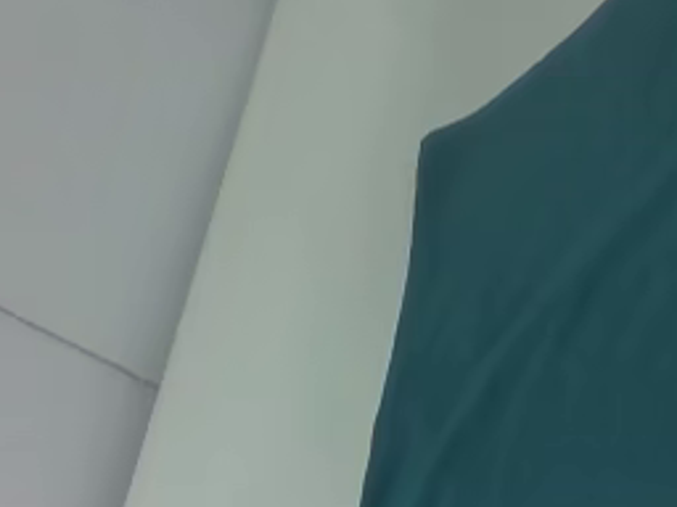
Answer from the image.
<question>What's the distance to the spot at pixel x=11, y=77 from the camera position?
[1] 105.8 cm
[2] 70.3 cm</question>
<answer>1</answer>
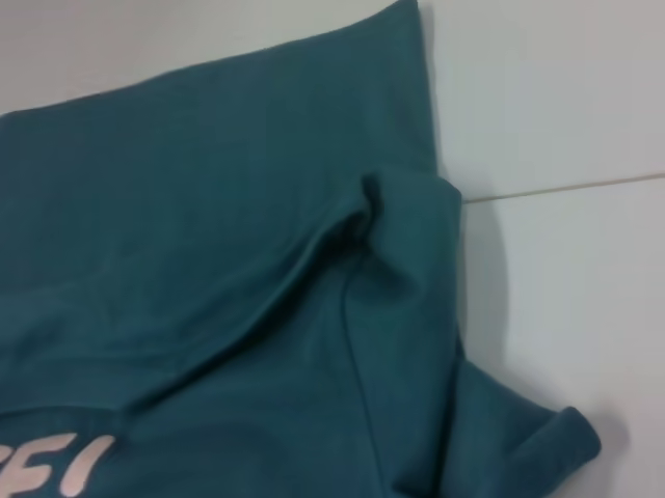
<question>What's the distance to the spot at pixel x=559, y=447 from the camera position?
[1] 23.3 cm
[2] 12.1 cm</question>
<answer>1</answer>
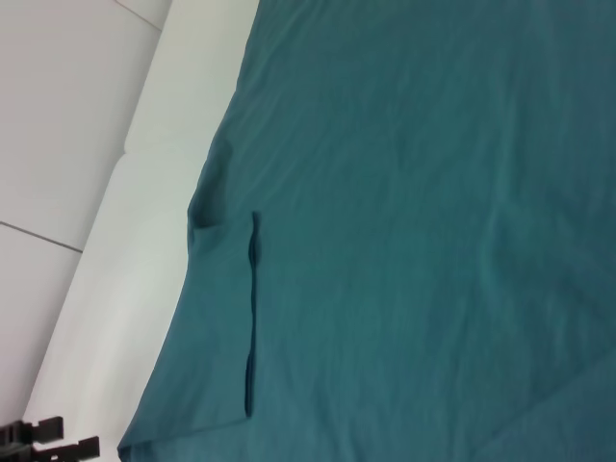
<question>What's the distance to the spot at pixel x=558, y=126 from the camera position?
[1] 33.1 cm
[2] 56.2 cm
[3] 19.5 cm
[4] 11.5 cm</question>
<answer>1</answer>
